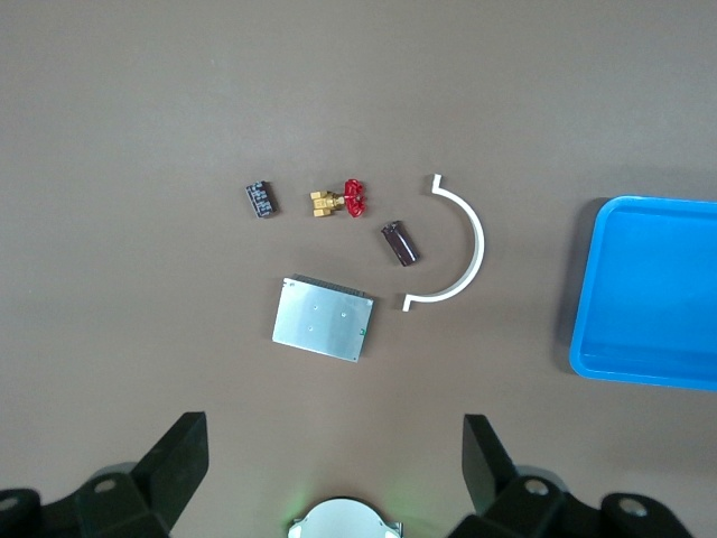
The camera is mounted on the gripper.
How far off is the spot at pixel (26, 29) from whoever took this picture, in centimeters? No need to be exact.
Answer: 60
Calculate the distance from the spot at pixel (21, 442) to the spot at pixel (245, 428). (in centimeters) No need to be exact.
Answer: 40
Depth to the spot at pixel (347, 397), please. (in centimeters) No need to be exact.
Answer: 69
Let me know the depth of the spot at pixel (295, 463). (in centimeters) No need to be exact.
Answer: 72
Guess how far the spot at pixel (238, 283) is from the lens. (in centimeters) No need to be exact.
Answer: 66
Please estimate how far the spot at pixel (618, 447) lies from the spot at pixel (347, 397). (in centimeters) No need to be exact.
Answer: 43
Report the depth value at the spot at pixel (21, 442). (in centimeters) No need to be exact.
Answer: 74
